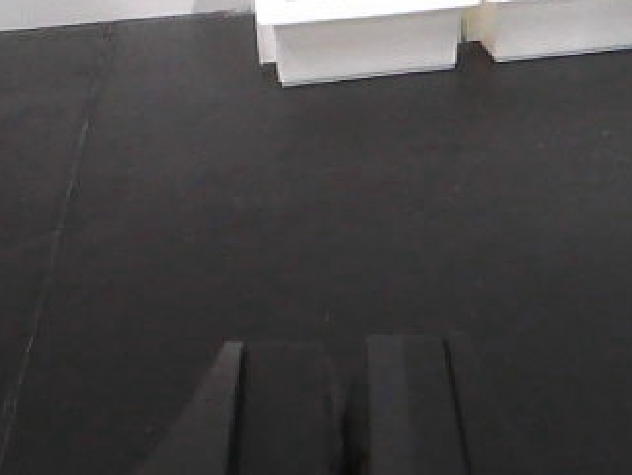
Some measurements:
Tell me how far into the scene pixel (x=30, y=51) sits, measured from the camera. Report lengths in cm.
Around 80.2 cm.

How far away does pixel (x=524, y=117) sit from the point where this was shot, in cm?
About 61.4 cm from the camera.

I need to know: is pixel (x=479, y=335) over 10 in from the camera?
Yes.

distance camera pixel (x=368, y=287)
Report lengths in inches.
Estimated at 18.1 in.

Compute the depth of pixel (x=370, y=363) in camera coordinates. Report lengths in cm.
It's roughly 10.5 cm from the lens.

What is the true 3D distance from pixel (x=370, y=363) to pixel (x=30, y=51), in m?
0.759 m or so.

